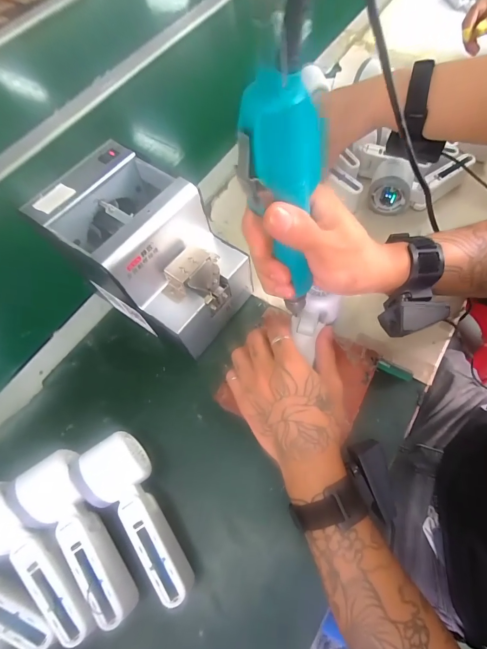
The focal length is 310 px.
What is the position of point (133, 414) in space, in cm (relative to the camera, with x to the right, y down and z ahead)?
(-12.5, 11.2, 37.8)

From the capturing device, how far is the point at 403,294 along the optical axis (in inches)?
11.32

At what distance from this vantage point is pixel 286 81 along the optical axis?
0.552ft

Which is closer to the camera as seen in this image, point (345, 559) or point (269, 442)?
point (345, 559)

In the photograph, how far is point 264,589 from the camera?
26.8 cm

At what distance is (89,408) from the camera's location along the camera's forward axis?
38.6 centimetres

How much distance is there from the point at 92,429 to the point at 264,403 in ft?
0.722

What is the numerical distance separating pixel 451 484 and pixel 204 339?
384 millimetres

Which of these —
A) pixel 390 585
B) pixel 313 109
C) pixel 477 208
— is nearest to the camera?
pixel 313 109

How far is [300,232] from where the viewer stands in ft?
0.702

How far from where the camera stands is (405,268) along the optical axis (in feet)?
0.905

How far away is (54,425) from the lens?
0.378m

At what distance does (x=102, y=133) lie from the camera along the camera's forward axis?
2.617 feet

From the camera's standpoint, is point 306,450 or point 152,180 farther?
point 152,180

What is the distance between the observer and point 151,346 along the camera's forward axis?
419 mm

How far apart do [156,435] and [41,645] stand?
7.52 inches

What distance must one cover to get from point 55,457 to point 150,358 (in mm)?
142

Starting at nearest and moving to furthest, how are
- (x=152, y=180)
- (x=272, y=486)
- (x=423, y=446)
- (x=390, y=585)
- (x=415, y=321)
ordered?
(x=390, y=585)
(x=415, y=321)
(x=272, y=486)
(x=152, y=180)
(x=423, y=446)

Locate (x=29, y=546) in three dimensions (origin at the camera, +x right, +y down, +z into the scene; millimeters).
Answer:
(-193, 208, 290)

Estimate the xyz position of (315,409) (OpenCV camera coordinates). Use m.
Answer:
(0.066, 0.078, 0.264)

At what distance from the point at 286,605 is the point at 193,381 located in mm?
246

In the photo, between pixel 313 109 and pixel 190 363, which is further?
pixel 190 363

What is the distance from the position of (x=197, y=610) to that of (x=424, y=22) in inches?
44.23
